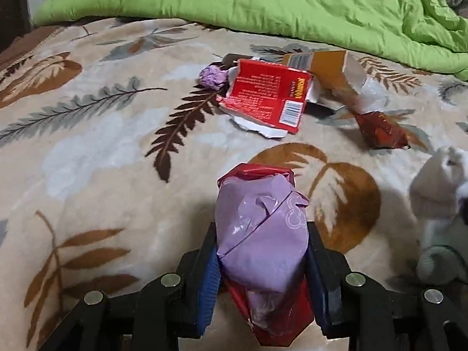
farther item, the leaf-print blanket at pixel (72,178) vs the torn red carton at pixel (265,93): The torn red carton.
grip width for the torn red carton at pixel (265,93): 80 millimetres.
